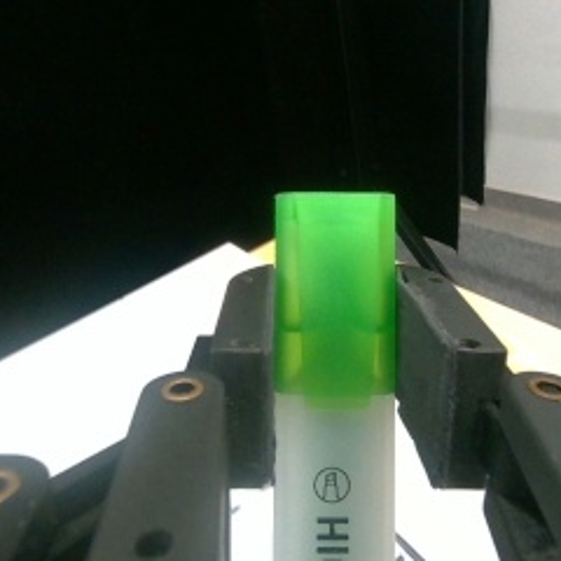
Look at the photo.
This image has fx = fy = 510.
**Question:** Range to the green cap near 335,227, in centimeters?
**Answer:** 9.4cm

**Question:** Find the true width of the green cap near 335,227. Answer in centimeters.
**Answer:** 2.2cm

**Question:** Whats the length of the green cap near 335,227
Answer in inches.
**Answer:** 1.5in

